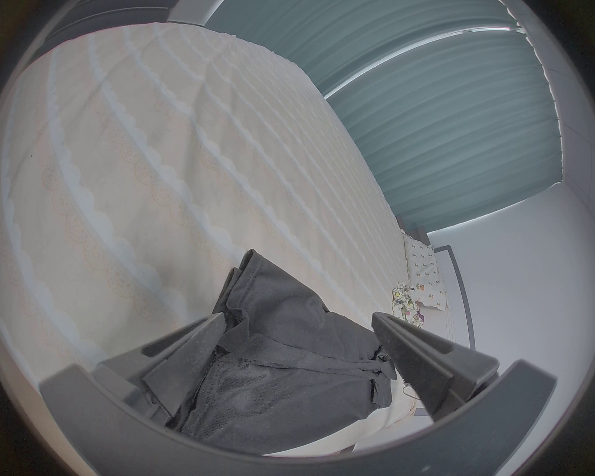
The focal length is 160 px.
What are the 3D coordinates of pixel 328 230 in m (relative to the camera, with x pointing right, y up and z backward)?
(0.065, 0.016, -0.331)

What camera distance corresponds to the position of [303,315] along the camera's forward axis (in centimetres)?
19.6

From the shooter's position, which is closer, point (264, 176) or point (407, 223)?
point (264, 176)

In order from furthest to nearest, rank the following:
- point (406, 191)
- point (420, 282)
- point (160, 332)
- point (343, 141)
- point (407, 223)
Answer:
point (407, 223) > point (406, 191) > point (420, 282) > point (343, 141) > point (160, 332)

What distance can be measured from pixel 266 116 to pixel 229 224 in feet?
0.875

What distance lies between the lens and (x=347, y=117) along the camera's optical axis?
114.9cm

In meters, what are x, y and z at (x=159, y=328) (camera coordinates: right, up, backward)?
(-0.109, -0.071, -0.092)

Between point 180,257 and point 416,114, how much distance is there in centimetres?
168.2

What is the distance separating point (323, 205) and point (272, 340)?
0.916 ft

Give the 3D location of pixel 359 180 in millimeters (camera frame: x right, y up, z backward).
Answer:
(282, 262, -682)

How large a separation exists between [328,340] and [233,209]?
224mm

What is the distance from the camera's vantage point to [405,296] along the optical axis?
0.647 meters

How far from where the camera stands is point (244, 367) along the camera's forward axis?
0.120 m

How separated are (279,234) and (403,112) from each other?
1.536 meters

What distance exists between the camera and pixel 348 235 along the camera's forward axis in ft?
1.315

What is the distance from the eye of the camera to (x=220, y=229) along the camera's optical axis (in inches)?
6.32

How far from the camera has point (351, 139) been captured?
98.0 cm

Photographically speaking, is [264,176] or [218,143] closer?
[218,143]

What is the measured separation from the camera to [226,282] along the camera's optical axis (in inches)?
5.87

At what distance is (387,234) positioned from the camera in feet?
2.738

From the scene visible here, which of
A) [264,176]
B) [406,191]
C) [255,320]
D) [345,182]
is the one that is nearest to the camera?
[255,320]

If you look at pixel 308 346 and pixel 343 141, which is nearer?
pixel 308 346

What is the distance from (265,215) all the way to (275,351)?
0.538ft
